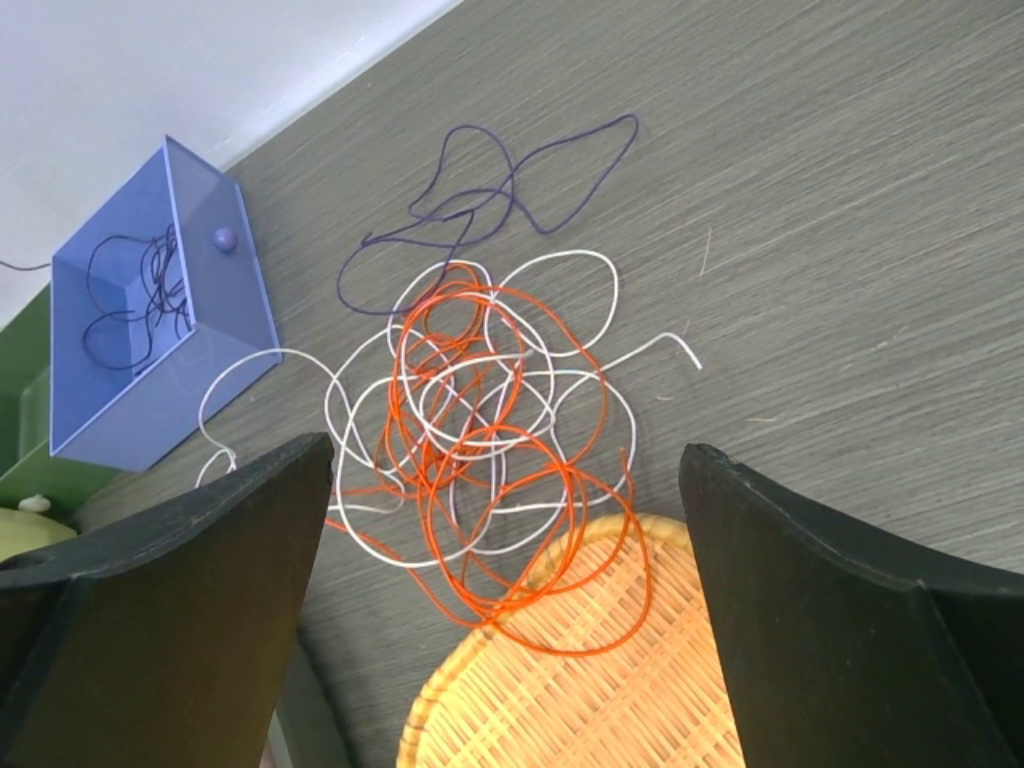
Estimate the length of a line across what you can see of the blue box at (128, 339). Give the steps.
Real size ≈ 22.1 cm
Edge pixels: (50, 420), (246, 218)
Size in the image = √((246 − 50)² + (420 − 218)²) = 281 px
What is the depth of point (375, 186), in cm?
48.0
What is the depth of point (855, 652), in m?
0.074
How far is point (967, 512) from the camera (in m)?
0.237
